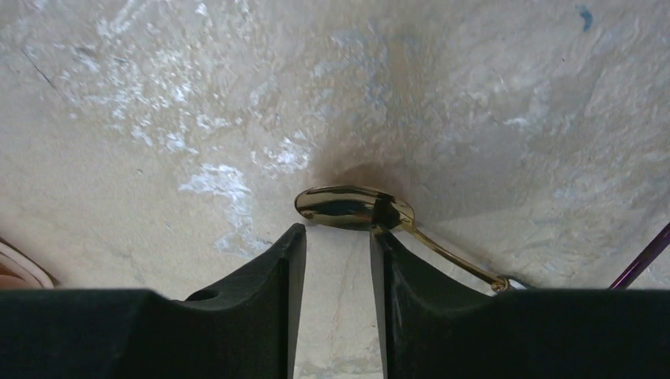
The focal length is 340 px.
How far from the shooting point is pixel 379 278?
11.3cm

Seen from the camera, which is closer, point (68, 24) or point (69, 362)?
point (69, 362)

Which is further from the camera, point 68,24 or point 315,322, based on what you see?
point 315,322

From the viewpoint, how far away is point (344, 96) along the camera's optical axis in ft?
0.383

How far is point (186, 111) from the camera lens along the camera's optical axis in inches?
5.06

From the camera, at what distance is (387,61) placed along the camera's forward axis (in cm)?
10.8

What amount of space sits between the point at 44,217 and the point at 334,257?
0.505ft

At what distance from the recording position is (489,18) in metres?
0.097

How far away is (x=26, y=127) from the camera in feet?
0.470

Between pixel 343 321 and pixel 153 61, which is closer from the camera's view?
pixel 153 61

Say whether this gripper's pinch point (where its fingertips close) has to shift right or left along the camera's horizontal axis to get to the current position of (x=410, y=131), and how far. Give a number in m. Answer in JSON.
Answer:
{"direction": "right", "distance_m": 0.026}

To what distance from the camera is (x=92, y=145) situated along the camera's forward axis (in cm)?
14.5

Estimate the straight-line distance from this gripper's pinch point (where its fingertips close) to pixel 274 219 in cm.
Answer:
3.0

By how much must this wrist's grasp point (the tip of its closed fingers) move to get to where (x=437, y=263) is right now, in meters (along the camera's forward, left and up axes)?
(0.009, -0.046, -0.016)

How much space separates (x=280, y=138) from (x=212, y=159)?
3.2 cm

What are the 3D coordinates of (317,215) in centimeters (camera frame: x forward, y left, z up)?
(14.3, 1.0, -0.9)

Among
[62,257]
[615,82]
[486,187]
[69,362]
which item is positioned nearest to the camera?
[69,362]

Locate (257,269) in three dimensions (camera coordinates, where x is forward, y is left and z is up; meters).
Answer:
(0.092, 0.023, -0.020)

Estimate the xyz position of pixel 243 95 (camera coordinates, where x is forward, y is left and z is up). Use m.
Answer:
(0.122, 0.035, 0.035)

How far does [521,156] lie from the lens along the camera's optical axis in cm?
12.1

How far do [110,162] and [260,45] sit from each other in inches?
3.57

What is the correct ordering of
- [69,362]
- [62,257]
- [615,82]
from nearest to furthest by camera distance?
[69,362] < [615,82] < [62,257]

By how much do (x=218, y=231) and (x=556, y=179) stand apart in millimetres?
146

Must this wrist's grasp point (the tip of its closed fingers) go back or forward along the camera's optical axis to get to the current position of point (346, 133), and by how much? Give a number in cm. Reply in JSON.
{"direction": "back", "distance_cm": 2.4}

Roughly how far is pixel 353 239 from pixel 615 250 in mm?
109

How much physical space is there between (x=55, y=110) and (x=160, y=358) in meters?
0.148

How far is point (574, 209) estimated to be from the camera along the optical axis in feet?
0.431
